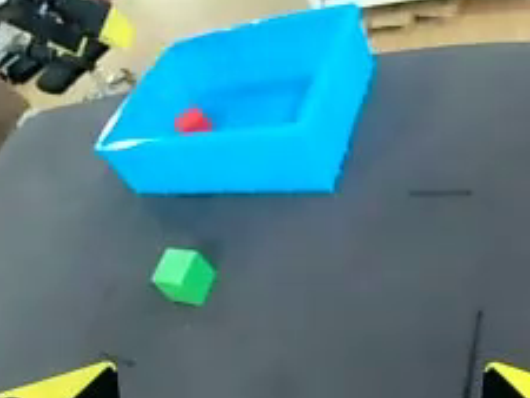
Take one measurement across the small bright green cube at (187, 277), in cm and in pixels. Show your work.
True size ≈ 4.4 cm
Edge pixels: (158, 263), (211, 289)
Size in pixels = √((211 - 158)² + (289 - 263)²) = 59 px
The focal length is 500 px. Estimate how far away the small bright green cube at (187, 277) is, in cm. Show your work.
Distance = focal length × true size / size in pixels = 500 × 4.4 / 59 = 37.3 cm
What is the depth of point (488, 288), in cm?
28.5
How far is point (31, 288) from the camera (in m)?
0.458
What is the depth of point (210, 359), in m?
0.326
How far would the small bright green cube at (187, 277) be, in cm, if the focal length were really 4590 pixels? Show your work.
Distance = focal length × true size / size in pixels = 4590 × 4.4 / 59 = 342.3 cm
